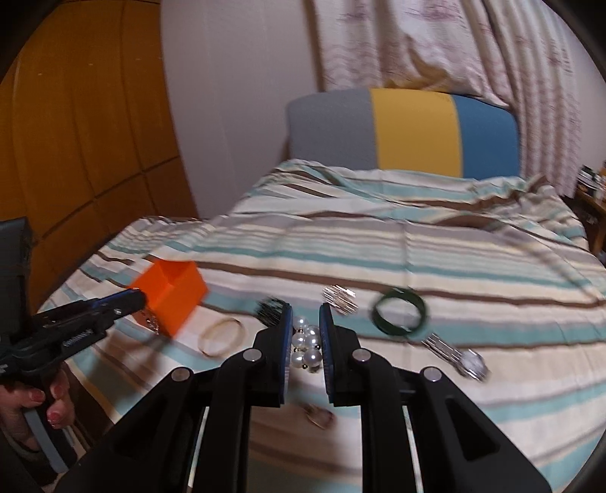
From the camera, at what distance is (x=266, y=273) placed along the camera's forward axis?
1.179 feet

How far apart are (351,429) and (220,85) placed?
63.29 inches

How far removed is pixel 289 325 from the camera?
0.326ft

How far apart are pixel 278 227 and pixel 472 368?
424 millimetres

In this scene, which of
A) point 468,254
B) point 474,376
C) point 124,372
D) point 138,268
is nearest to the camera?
point 474,376

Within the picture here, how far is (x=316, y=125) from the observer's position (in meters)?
0.877

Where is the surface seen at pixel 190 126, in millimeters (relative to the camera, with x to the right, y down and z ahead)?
(-768, -878, 1291)

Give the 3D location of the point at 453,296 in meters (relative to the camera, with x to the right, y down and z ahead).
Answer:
(0.207, 0.058, 0.268)

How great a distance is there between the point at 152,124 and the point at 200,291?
145.1 cm

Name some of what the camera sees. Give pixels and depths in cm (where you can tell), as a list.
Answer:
- thin gold bangle [221,335]
- chain [151,322]
- green bangle [401,315]
- striped bedspread [454,265]: 31.4 cm
- silver watch [469,362]: 17.8 cm

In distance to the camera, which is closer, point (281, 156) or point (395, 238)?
point (395, 238)

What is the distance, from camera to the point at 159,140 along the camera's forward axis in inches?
47.30

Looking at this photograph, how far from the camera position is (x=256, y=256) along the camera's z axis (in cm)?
40.2

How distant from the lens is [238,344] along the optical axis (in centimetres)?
24.8

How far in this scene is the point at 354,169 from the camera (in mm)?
897

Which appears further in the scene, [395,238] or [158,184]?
[158,184]

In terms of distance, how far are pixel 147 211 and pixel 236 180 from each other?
628 millimetres

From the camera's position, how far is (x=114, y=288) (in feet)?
1.258
